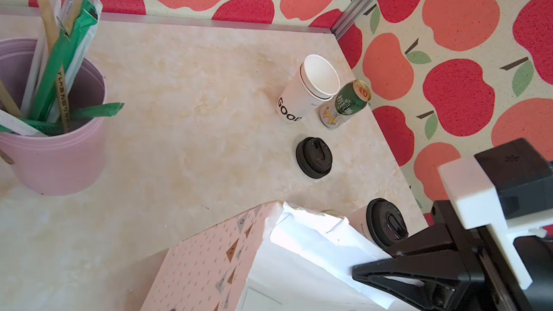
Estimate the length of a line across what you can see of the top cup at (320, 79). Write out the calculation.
True span ≈ 8.7 cm
Edge pixels: (306, 57), (332, 96)
Apparent span = √((332 - 306)² + (96 - 57)²) = 47 px
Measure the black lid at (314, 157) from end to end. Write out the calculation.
True span ≈ 8.7 cm
Edge pixels: (302, 140), (326, 174)
Apparent span = √((326 - 302)² + (174 - 140)²) = 42 px
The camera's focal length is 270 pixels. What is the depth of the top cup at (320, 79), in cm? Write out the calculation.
Distance from the camera = focal length × true span / apparent span = 270 × 8.7 / 47 = 50.0 cm
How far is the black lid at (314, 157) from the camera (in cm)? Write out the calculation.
Distance from the camera = focal length × true span / apparent span = 270 × 8.7 / 42 = 55.9 cm
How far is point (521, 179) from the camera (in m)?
0.139
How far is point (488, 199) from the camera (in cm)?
14.7
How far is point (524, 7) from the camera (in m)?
0.559
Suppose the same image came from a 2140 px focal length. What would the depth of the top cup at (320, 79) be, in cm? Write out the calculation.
Distance from the camera = focal length × true span / apparent span = 2140 × 8.7 / 47 = 396.1 cm
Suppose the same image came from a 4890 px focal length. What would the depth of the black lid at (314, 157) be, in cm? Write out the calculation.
Distance from the camera = focal length × true span / apparent span = 4890 × 8.7 / 42 = 1012.9 cm
